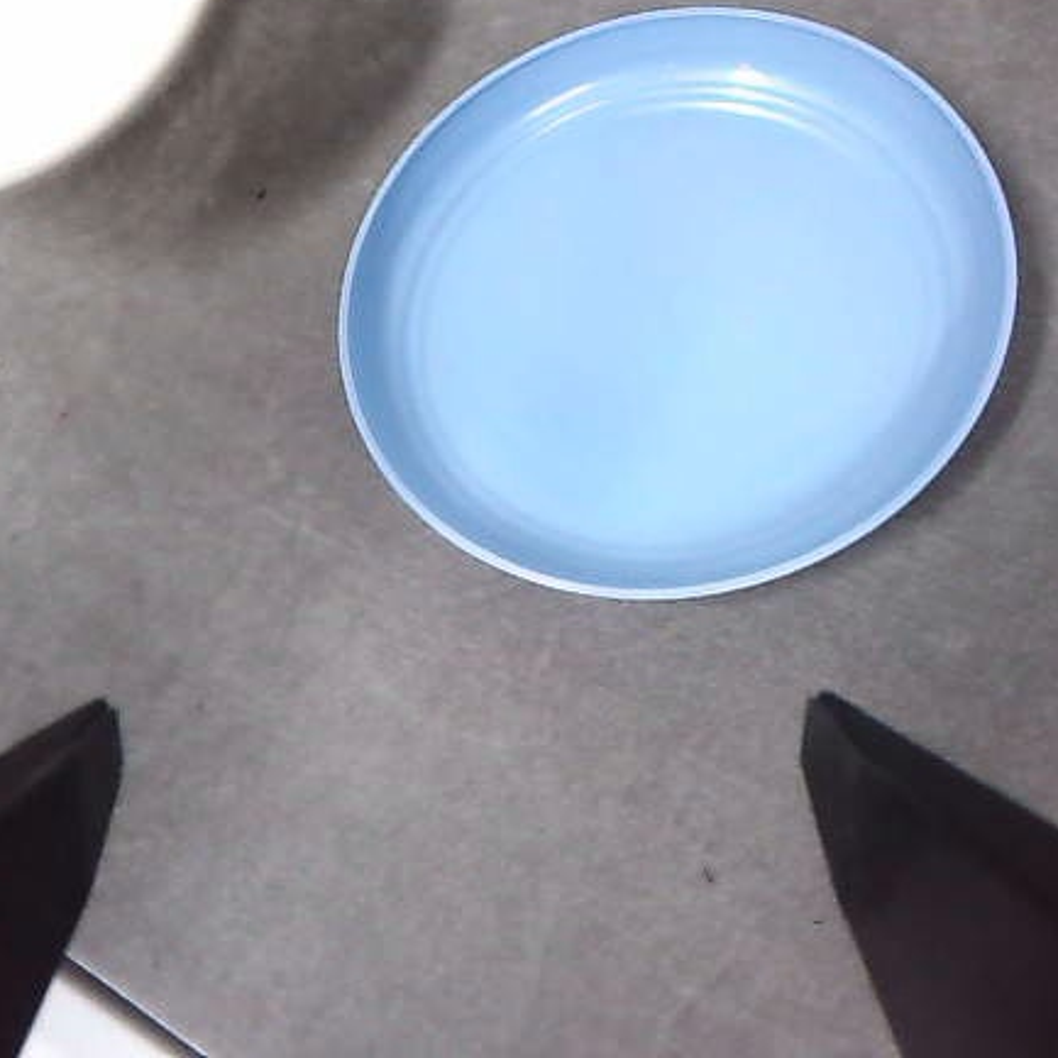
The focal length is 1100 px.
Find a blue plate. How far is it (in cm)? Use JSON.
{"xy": [682, 282], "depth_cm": 35.3}
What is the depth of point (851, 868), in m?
0.109
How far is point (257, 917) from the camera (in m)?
0.319
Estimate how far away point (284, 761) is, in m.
0.334
